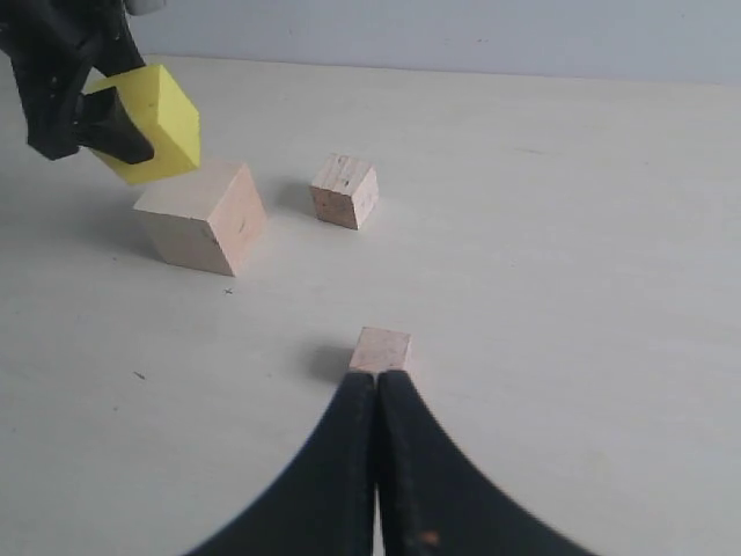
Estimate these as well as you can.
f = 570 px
Before approaching the yellow cube @ <140, 89>, how far must I move horizontally and vertically to be lined up? Round it. Answer: left by 15 cm; up by 4 cm
Please estimate how far the pale wood cube @ <202, 217> lies ahead of the gripper tips along its pointing axis. Round it. Answer: 38 cm
What's the approach-axis offset to the yellow cube @ <140, 89> from the fingertips? Round it. Answer: 30 cm
I'm aiming for the pale wood cube @ <202, 217>: left or right from here? Answer: left
